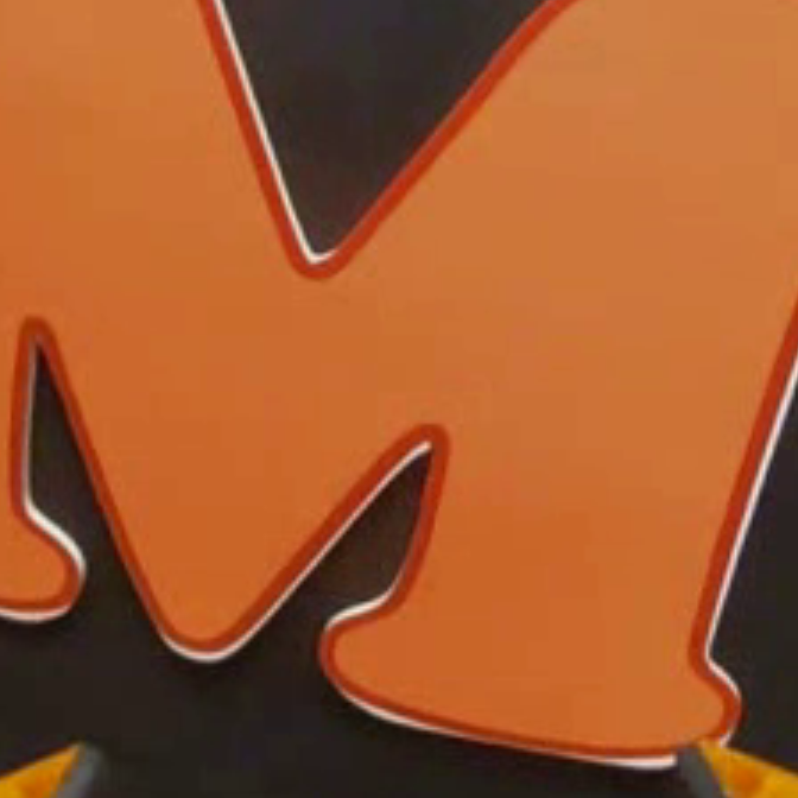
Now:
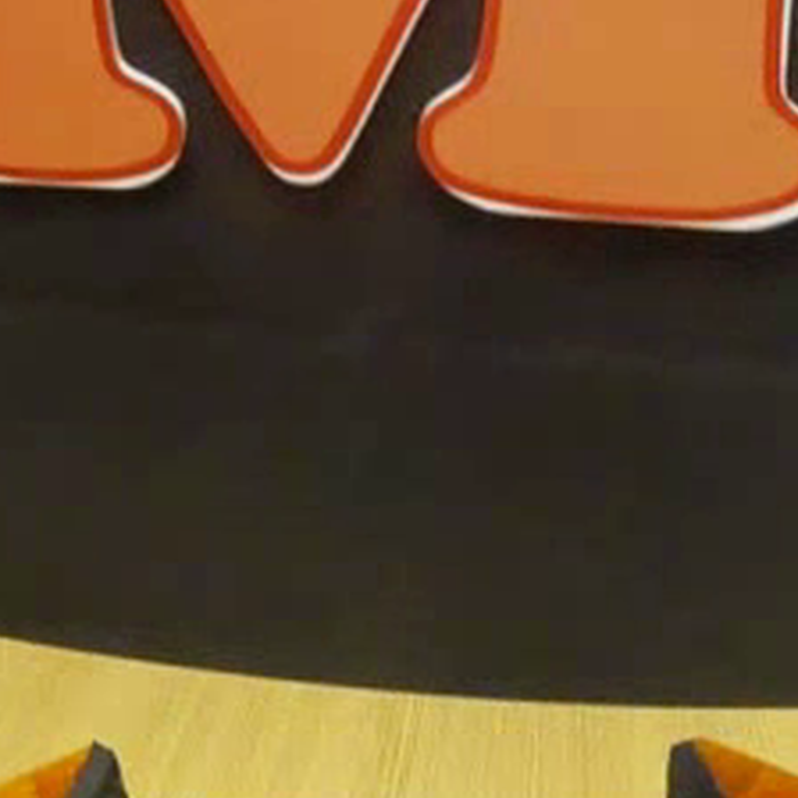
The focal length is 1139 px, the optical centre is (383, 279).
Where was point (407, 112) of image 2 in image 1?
[314, 617]
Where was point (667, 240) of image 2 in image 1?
[561, 764]
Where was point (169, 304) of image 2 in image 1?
[41, 721]
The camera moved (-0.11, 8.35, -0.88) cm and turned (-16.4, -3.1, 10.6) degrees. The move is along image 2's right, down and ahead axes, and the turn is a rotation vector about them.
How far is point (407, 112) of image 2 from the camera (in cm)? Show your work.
In image 1: (314, 617)
Lens distortion: too large to triangulate
Depth ≈ 39.7 cm
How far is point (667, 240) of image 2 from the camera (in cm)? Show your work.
In image 1: (561, 764)
Lens distortion: too large to triangulate
Depth ≈ 41.3 cm
